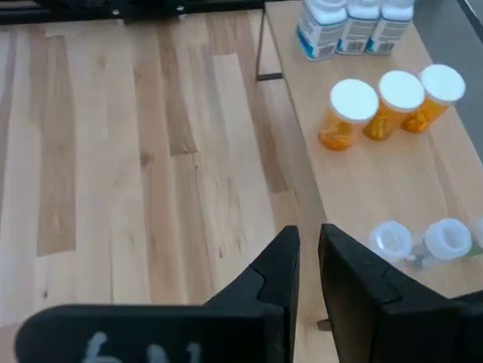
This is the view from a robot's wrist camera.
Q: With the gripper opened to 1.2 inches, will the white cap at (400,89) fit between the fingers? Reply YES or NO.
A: NO
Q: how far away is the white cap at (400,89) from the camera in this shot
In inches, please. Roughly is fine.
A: 12
